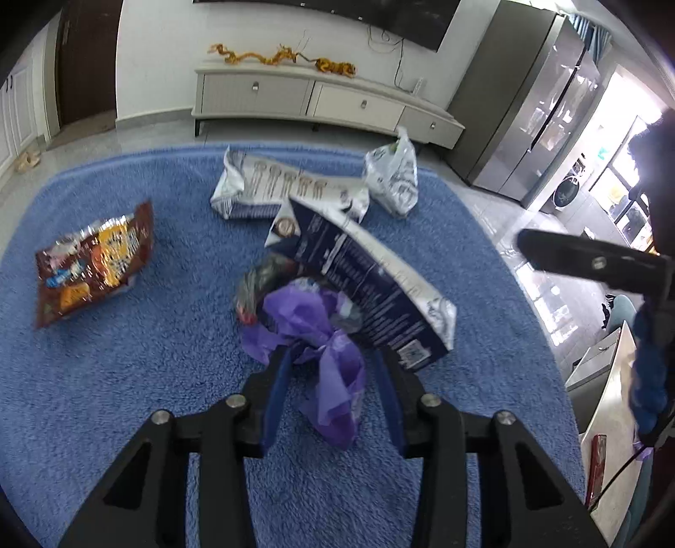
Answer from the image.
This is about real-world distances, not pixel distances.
Q: Length of the straight line joining the point at [483, 261] and the point at [494, 138]? Tell me briefly.
A: About 1.743 metres apart.
Q: Depth check: is the point at [226, 170] in front of the point at [261, 127] from the camera's point of view?
A: yes
Q: Determine whether the point at [337, 196] or the point at [494, 138] is closer to the camera. Answer in a sentence.
A: The point at [337, 196] is the nearer one.
Q: Say the depth of the point at [428, 76]. Tell me briefly.
A: Estimated at 1.354 metres.
Q: what depth is the point at [483, 261] at
Tell me briefly.
A: 0.268 metres from the camera.
Q: Please compute the straight-line distance between the point at [428, 76] and the point at [285, 111]. Tell me briefly.
A: roughly 1.141 metres
Q: What depth would a depth sensor at the camera report for the point at [285, 111]? Tell me briefly.
A: Around 1.172 metres.
Q: Estimate how far the point at [226, 170] lies from the point at [261, 127] in the physical scene. Tell me briefly.
A: About 1.447 metres, straight-line.
